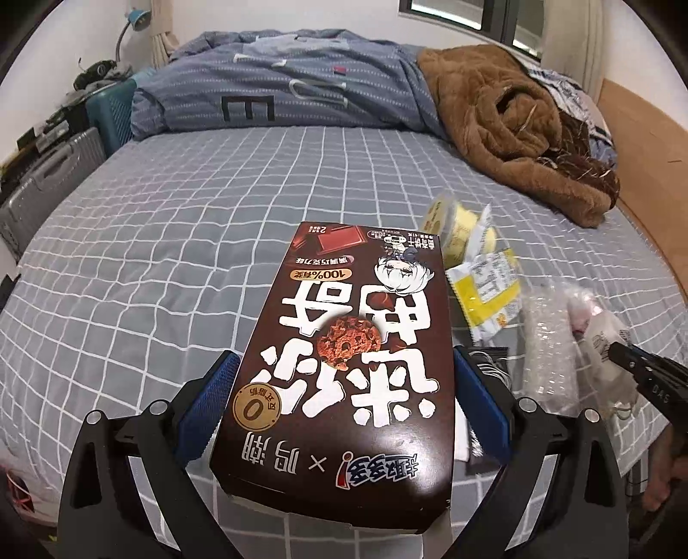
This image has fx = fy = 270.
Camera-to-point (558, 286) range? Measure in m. 0.258
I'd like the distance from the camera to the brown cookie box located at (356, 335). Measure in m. 0.110
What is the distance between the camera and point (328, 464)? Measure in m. 0.073
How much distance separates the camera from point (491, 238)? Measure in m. 0.245
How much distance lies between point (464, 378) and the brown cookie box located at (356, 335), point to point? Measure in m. 0.049
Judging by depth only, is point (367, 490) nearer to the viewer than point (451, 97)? Yes.
